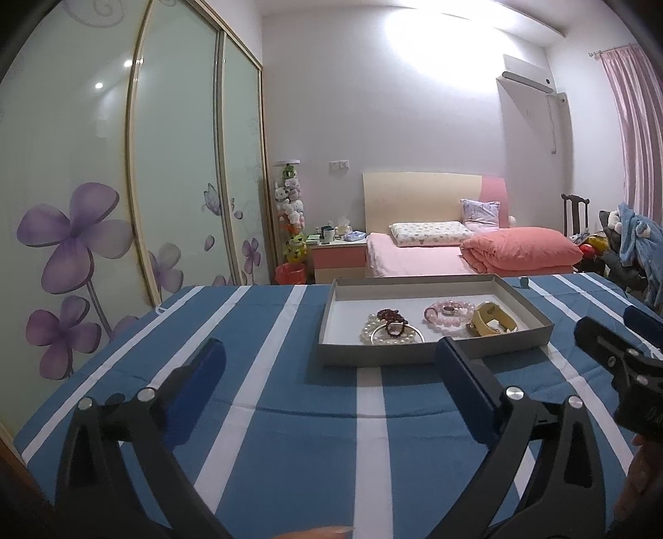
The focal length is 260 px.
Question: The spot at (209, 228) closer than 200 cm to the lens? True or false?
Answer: true

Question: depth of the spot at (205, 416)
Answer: roughly 21.0 cm

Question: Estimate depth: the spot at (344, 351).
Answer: roughly 27.8 cm

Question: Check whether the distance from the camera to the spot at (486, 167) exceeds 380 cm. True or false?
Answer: false

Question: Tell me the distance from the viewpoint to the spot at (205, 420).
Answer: roughly 20.6 cm

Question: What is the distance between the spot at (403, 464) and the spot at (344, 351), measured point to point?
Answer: roughly 14.4 cm

